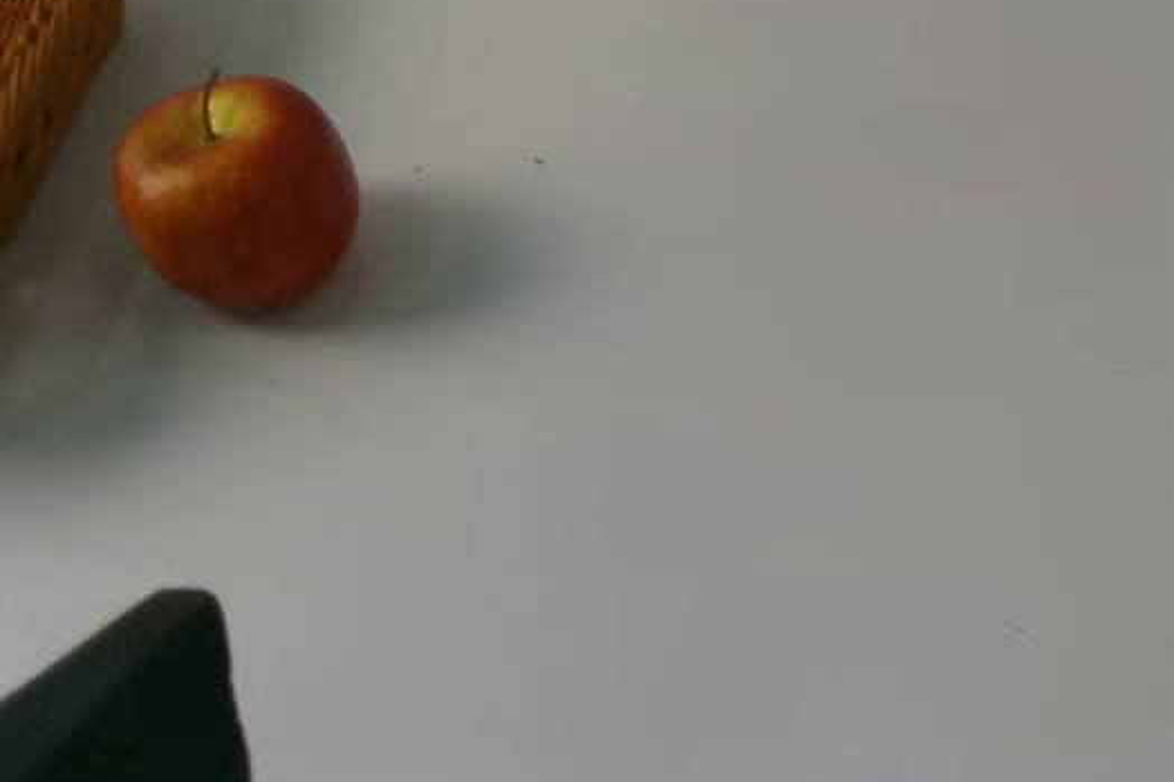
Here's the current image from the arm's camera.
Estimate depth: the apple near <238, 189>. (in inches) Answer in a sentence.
The estimated depth of the apple near <238, 189> from the camera is 18.5 in.
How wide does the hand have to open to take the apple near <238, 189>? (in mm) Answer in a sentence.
To fit around the apple near <238, 189>, the fingers should spread 78 mm.
